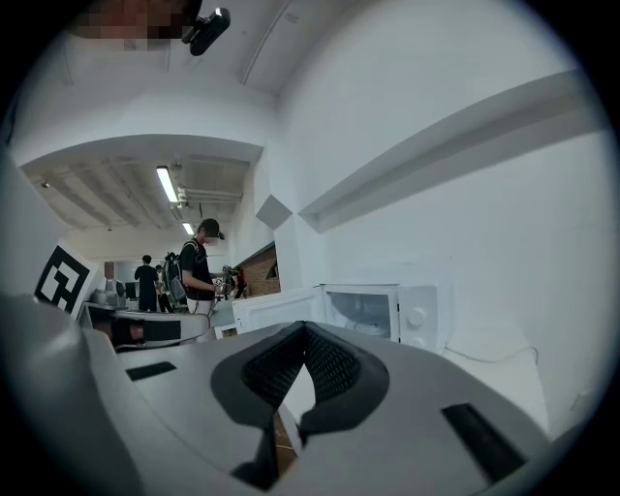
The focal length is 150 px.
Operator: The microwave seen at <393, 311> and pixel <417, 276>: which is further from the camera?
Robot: Pixel <417, 276>.
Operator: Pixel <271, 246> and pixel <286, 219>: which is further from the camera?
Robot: Pixel <271, 246>.
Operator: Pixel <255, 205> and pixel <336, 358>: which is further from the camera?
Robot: Pixel <255, 205>.
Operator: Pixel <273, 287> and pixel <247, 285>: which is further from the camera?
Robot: Pixel <247, 285>.
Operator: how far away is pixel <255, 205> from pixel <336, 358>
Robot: 1.349 meters.
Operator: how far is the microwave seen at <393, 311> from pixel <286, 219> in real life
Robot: 0.932 meters.
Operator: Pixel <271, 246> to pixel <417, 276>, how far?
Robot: 1.577 meters.
